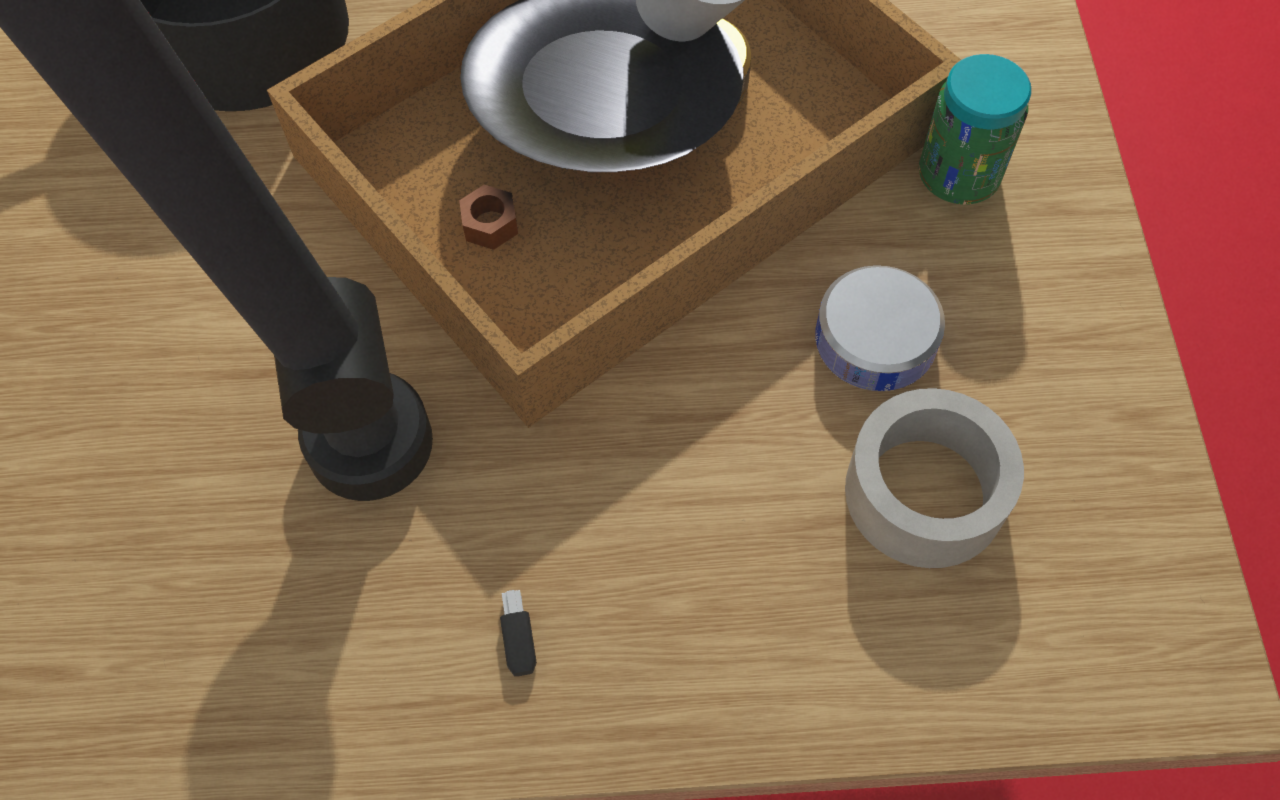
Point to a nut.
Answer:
[485, 204]

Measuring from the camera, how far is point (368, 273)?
3.052 feet

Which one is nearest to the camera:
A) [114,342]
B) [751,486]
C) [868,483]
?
[868,483]

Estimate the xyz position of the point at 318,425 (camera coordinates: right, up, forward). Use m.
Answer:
(-0.189, -0.015, 0.754)

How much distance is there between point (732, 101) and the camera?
36.30 inches

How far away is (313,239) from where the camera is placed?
0.944 meters

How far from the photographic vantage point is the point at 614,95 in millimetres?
938

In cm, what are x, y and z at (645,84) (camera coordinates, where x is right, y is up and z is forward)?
(0.4, 23.3, 94.5)

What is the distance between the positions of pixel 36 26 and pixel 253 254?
0.550ft

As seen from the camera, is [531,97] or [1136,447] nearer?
[1136,447]

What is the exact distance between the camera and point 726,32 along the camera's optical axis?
0.983 meters

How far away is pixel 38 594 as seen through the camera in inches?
32.29

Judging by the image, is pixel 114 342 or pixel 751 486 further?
pixel 114 342

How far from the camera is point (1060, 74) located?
1009 mm

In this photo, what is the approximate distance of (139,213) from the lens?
95.7 centimetres

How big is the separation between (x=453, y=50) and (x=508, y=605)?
0.450 metres

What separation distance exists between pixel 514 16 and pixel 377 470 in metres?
0.377

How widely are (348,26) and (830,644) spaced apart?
2.053ft
